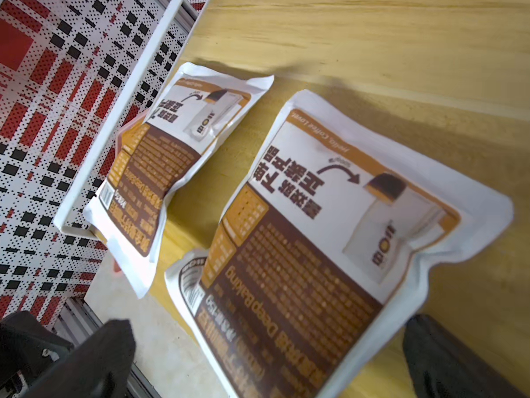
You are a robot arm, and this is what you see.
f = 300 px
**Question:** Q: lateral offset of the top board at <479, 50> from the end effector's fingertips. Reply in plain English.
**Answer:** Estimate: 8.7 centimeters right.

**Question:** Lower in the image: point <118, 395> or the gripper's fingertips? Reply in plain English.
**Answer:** In the image, point <118, 395> appears lower than the gripper's fingertips.

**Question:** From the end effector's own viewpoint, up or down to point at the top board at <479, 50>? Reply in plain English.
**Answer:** Up in the wrist-cam view.

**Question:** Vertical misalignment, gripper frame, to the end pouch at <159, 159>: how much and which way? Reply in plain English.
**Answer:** 2.3 centimeters up.

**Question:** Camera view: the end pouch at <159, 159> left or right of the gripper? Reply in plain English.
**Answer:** Going by the photo, left.

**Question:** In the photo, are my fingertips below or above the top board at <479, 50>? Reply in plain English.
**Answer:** In the photo, the fingertips are below the top board at <479, 50>.

